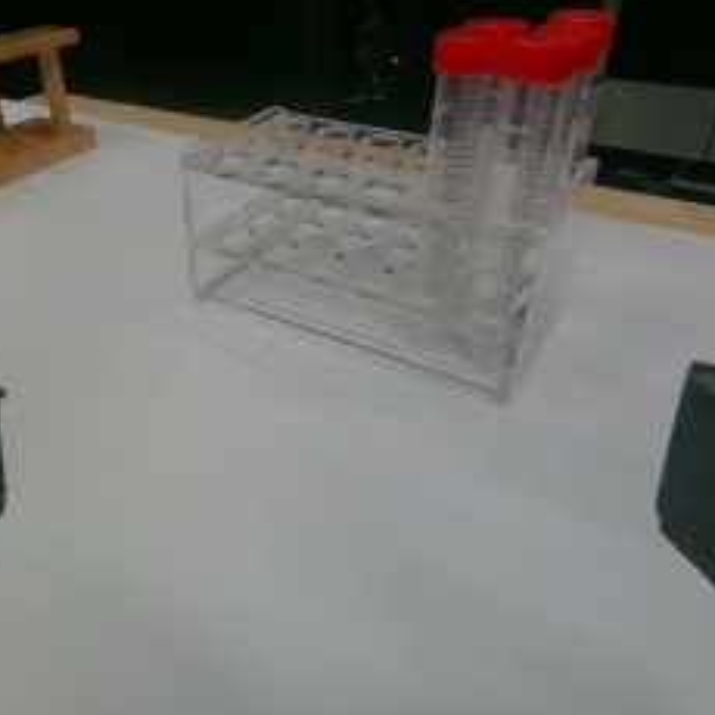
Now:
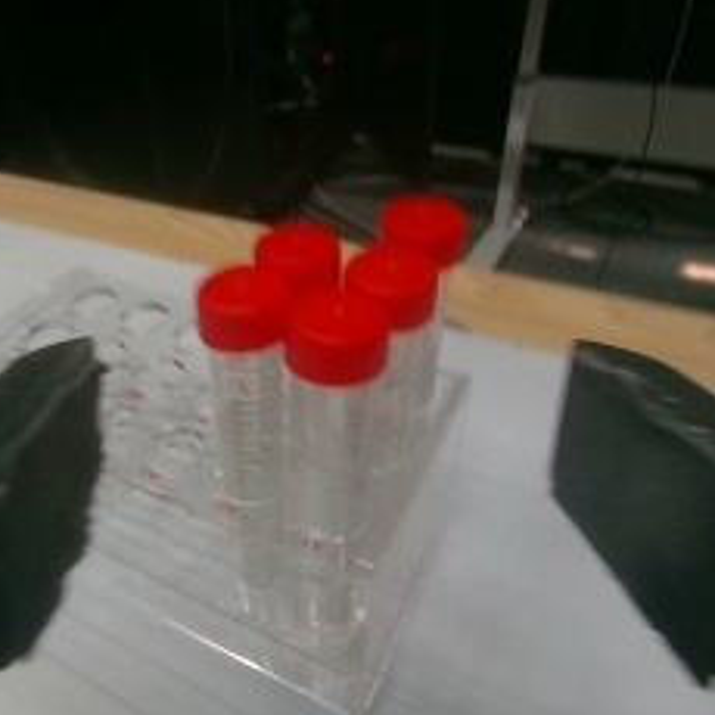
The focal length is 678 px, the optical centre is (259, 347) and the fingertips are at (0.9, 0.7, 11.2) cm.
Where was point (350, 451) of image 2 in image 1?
[539, 146]
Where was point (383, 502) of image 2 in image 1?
[550, 209]
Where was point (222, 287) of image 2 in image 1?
[453, 32]
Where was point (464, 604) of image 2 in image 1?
[576, 352]
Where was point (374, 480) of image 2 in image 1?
[547, 187]
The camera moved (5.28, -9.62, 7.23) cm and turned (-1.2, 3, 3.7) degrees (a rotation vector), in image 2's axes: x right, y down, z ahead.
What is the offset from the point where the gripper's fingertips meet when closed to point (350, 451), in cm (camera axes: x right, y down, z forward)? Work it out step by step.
Same point in image 1: (539, 146)
Lens distortion: small
Corrected for the turn = (539, 146) rotated by (1.2, -3, -3.7) degrees = (486, 118)
Shift in y = 118 − 451 = -333 px
Pixels from centre = 118 − 347 = -229 px
Depth = (focal length × move down − pixels from centre × move ahead) / shift = (678 × (-9.62) − (-229) × 7.23) / (-333) = (-6522.36 − (-1655.67)) / (-333) = -4866.69 / (-333) = 14.6 cm
Right of the camera = (x − centre x) × depth / focal length = (350 − 259) × 14.6 / 678 = 2.0 cm
Down from the camera = (y − centre y) × depth / focal length = (451 − 347) × 14.6 / 678 = 2.2 cm
Offset = (right, down, depth) − fingertips = (2.0, 2.2, 14.6) − (0.9, 0.7, 11.2) = (1.1, 1.5, 3.4) cm
Is that point where the fingertips would close? no
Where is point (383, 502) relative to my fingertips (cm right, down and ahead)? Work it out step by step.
Same point in image 1: (550, 209)
Lens distortion: small
Corrected for the turn = (550, 209) rotated by (1.2, -3, -3.7) degrees = (500, 180)
Shift in y = 180 − 502 = -322 px
Pixels from centre = 180 − 347 = -167 px
Depth = (focal length × move down − pixels from centre × move ahead) / shift = (678 × (-9.62) − (-167) × 7.23) / (-322) = (-6522.36 − (-1207.41)) / (-322) = -5314.95 / (-322) = 16.5 cm
Right of the camera = (x − centre x) × depth / focal length = (383 − 259) × 16.5 / 678 = 3.0 cm
Down from the camera = (y − centre y) × depth / focal length = (502 − 347) × 16.5 / 678 = 3.8 cm
Offset = (right, down, depth) − fingertips = (3.0, 3.8, 16.5) − (0.9, 0.7, 11.2) = (2.1, 3.1, 5.3) cm
Is that point where the fingertips would close? no
